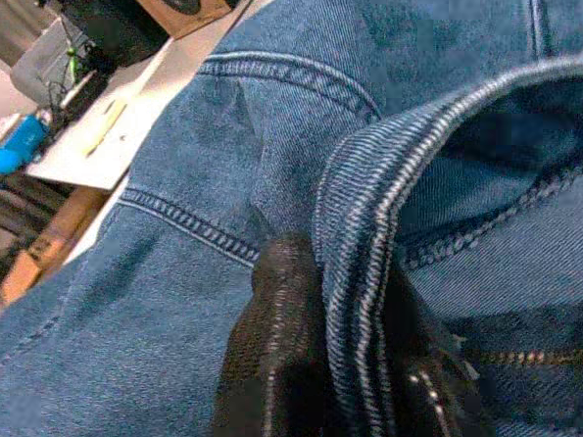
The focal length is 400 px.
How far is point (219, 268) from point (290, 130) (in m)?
0.05

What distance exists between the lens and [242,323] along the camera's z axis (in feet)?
0.21

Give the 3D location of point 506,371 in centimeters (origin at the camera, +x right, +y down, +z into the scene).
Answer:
(5.4, 3.9, 9.8)

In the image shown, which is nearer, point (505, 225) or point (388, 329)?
point (388, 329)

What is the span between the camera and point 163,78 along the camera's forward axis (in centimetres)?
67.4

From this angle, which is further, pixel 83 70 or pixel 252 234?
pixel 83 70

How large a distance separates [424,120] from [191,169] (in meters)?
0.10

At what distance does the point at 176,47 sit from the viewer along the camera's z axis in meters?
0.75

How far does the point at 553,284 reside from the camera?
0.10 metres

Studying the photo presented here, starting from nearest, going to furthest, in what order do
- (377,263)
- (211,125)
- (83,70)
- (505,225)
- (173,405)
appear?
(377,263)
(173,405)
(505,225)
(211,125)
(83,70)

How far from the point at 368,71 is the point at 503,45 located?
45 millimetres

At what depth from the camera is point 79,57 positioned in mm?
1047

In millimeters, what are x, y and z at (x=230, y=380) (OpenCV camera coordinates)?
(-9, 24, 58)

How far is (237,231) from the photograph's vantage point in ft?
0.43

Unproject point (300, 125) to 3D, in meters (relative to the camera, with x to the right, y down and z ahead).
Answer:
(0.002, -0.026, 0.111)

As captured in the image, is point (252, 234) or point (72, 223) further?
point (72, 223)

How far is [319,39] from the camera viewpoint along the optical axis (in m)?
0.12

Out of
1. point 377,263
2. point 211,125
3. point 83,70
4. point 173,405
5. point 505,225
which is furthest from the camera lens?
point 83,70

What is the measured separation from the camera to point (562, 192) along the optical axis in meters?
0.11

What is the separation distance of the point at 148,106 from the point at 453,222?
61.7 cm

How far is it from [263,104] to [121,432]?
3.80 inches

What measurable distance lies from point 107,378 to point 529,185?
5.15 inches

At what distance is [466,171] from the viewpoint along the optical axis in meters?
0.11
